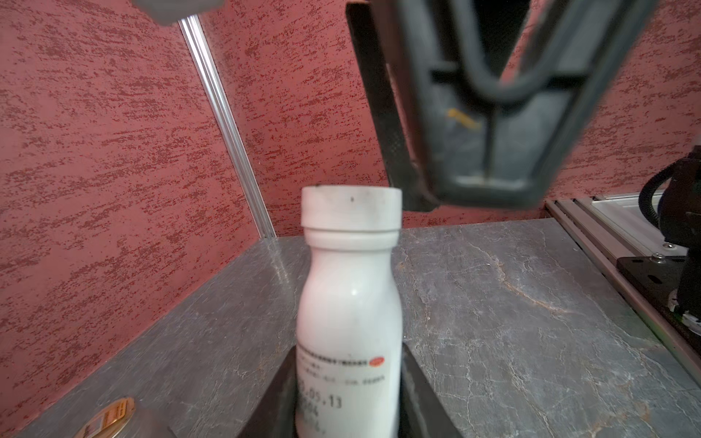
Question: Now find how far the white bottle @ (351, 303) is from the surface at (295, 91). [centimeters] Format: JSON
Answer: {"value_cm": 62.8}

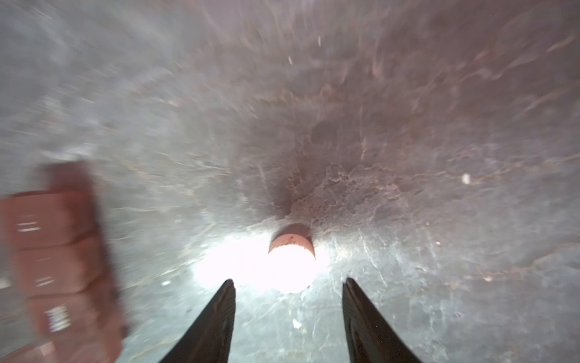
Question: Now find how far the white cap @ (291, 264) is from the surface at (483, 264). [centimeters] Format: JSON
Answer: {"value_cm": 12.3}

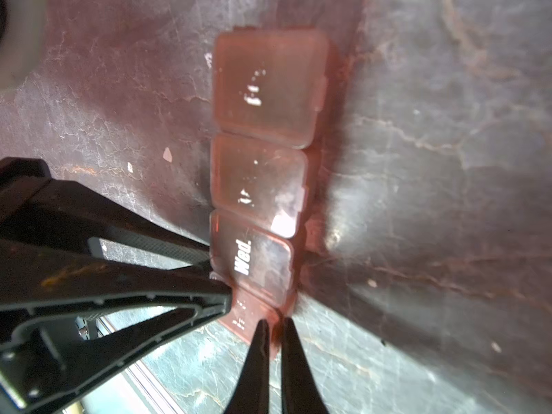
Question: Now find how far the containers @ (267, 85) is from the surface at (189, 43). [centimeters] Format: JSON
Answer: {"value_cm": 6.6}

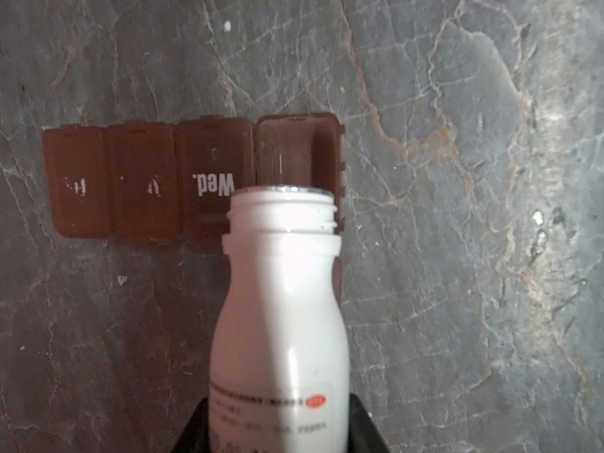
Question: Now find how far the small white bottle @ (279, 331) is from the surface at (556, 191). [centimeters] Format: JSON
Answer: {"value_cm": 10.4}

